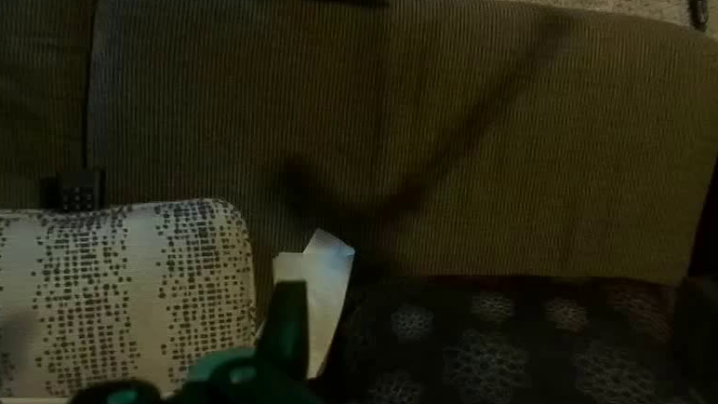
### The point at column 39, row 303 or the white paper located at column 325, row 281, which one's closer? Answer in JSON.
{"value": "point at column 39, row 303"}

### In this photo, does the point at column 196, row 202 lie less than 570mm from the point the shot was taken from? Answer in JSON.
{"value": false}

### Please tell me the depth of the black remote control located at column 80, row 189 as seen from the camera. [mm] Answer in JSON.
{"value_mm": 759}

